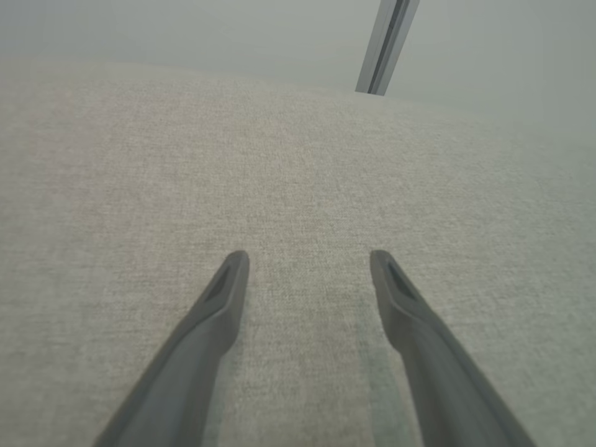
Operator: How far into the scene is pixel (2, 216), counting from the camera, in millimetres?
Robot: 121 mm
Operator: Please determine how far apart pixel (304, 123) and pixel (383, 368) are. [millimetres]
Robot: 174 mm
Operator: need distance pixel (20, 98) to pixel (2, 216)
[millimetres]
Robot: 119 mm
Operator: Camera-to-pixel (20, 98) range, in millimetres?
Robot: 193 mm
Operator: Guess how far pixel (293, 387) is from the lens. [millimetres]
Robot: 91 mm
Operator: Let me know the depth of pixel (535, 328). [millimetres]
Robot: 118 mm
Operator: which one is more distant pixel (304, 123) or pixel (383, 368)
Robot: pixel (304, 123)
Operator: How far is pixel (293, 387) away from pixel (535, 328), in millimetres?
Robot: 105 mm
